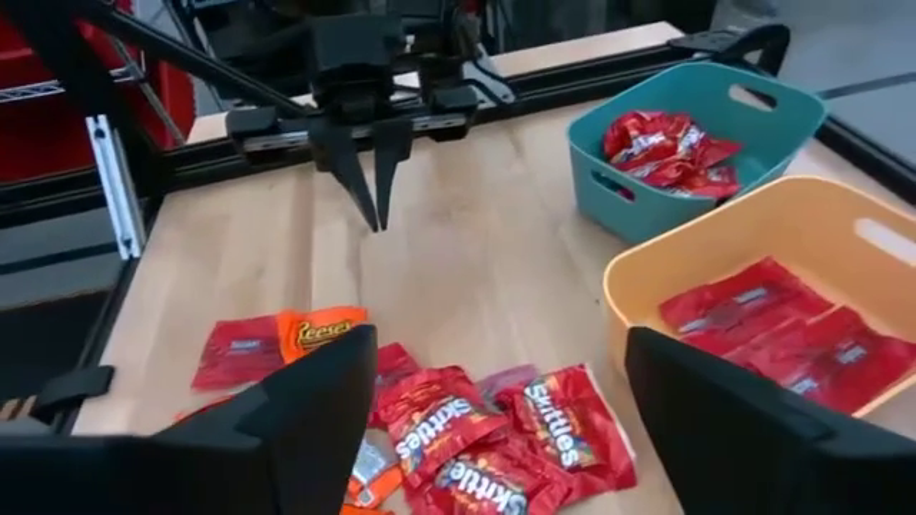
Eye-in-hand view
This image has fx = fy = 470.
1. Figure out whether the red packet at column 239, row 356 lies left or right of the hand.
My answer: left.
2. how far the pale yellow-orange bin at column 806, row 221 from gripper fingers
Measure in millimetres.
The gap is 346 millimeters.
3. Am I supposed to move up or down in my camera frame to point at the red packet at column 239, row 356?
Down, toward the red packet at column 239, row 356.
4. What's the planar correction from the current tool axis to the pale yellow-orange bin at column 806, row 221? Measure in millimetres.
The gripper should go 248 millimeters right and 38 millimeters down.
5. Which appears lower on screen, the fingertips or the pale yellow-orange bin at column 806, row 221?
In the image, the fingertips appear lower than the pale yellow-orange bin at column 806, row 221.
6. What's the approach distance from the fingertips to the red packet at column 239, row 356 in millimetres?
224 millimeters.
